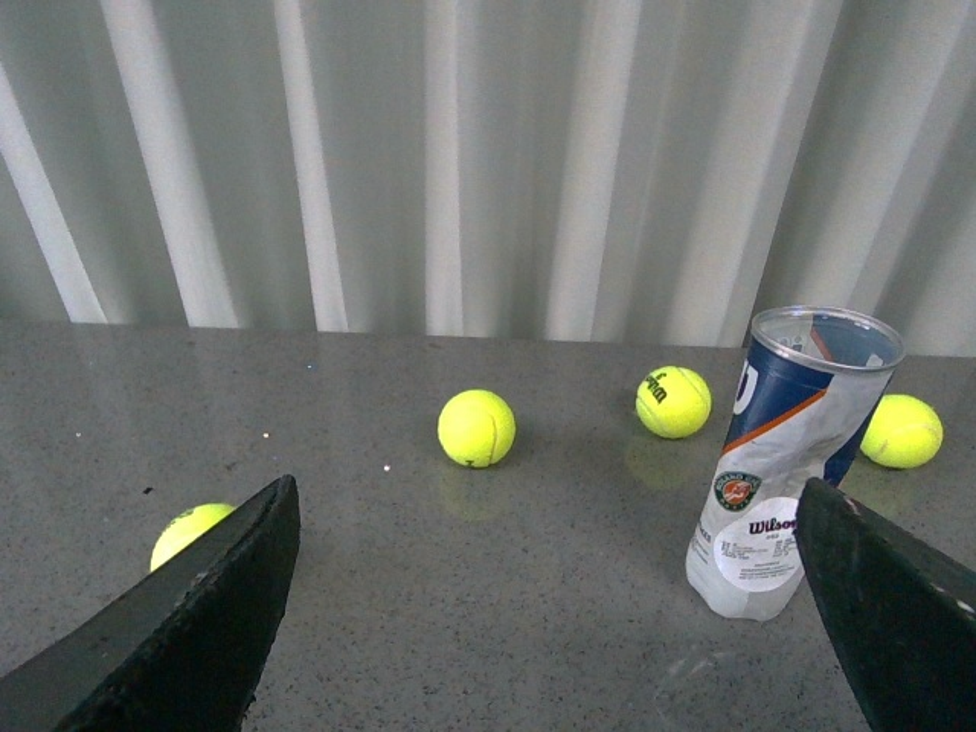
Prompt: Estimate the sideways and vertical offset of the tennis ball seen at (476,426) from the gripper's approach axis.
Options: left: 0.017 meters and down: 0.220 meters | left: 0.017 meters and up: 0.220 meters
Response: left: 0.017 meters and down: 0.220 meters

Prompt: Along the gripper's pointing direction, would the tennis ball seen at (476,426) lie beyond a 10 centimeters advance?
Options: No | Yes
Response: Yes

